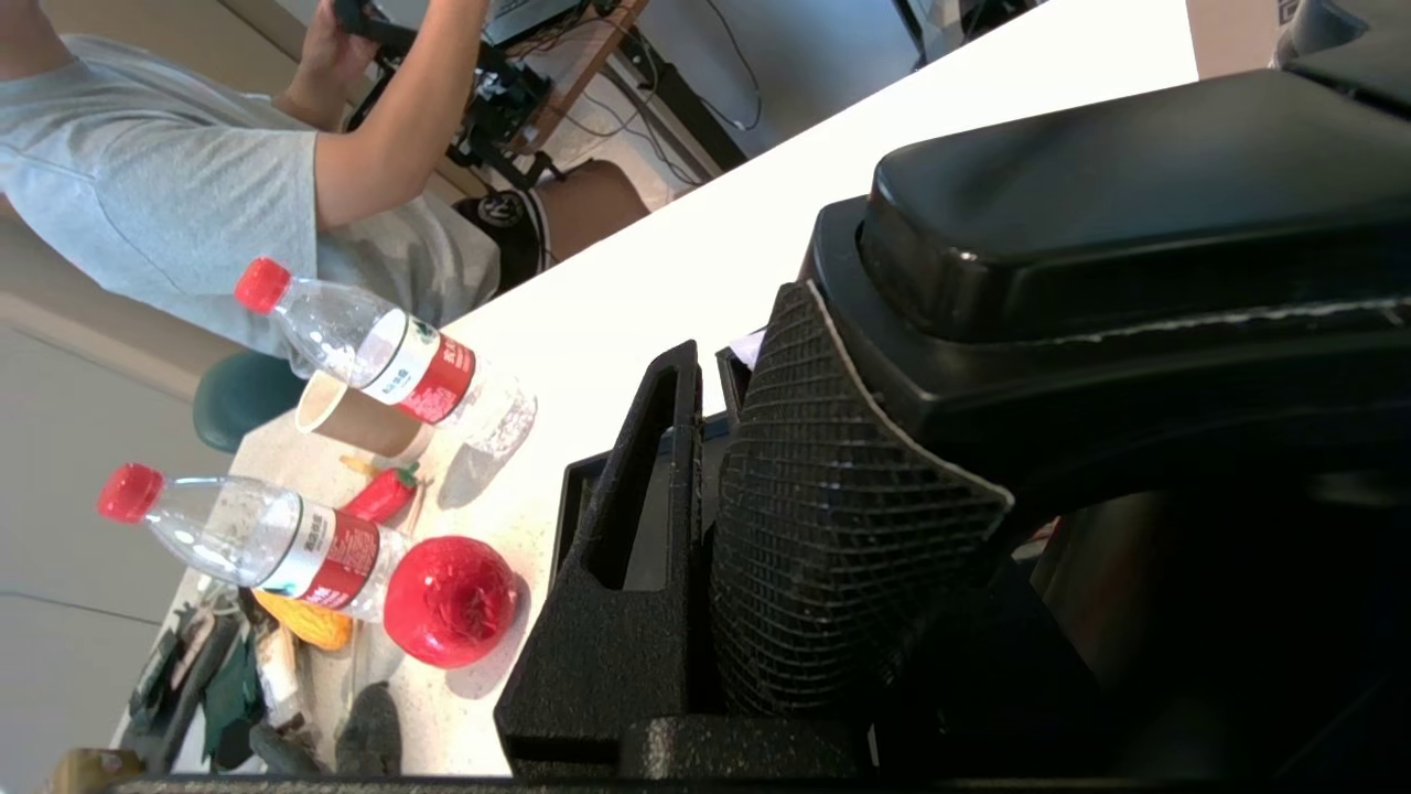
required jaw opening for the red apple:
3.1 inches
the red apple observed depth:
16.6 inches
